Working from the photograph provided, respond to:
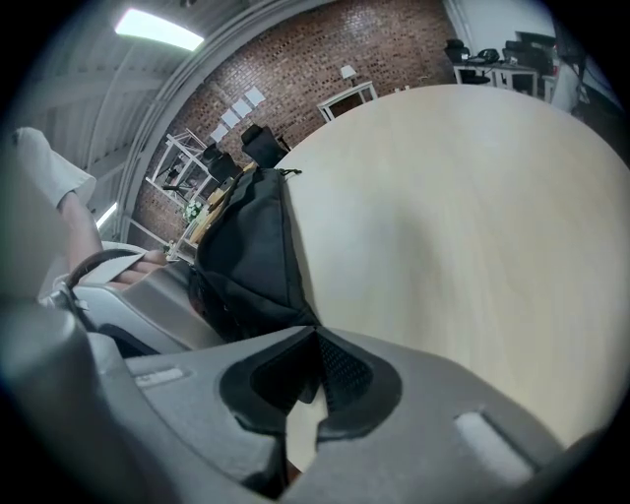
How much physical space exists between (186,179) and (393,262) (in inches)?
134.73

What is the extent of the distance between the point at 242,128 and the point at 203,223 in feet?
7.49

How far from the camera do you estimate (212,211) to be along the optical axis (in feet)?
3.26

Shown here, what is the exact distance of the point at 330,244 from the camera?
161 mm

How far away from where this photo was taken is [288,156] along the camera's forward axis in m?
0.49

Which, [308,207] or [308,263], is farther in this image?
[308,207]

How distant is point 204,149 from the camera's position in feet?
6.64

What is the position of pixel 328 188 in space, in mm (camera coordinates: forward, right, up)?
(223, 18, 104)

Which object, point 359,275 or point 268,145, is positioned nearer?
point 359,275

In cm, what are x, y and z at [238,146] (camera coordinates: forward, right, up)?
(223.6, -147.2, 203.6)

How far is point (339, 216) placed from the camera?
0.18 metres

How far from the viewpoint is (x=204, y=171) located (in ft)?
6.71

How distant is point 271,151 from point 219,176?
93.3 cm

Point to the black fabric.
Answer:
(247, 257)

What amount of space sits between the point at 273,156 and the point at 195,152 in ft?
4.70

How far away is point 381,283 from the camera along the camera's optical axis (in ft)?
0.37

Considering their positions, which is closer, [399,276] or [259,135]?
[399,276]

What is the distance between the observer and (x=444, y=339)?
7.3cm
